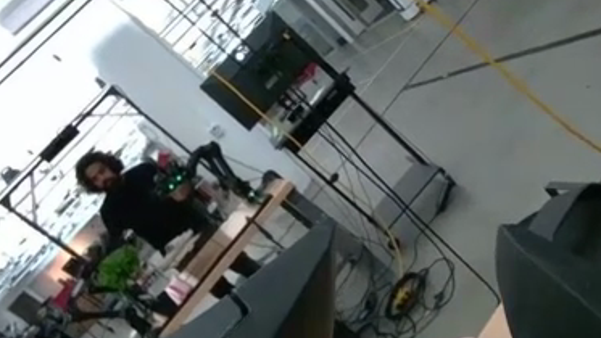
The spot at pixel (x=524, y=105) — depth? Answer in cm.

roughly 304.4 centimetres

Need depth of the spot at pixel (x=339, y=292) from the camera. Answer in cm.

roughly 299.8 centimetres

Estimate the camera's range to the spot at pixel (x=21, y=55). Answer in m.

roughly 3.336 metres

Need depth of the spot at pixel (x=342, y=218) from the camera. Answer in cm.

roughly 318.2 centimetres

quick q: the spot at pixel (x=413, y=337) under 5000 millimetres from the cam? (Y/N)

Y

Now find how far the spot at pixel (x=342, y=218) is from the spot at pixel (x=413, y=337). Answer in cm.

roughly 95.0 centimetres

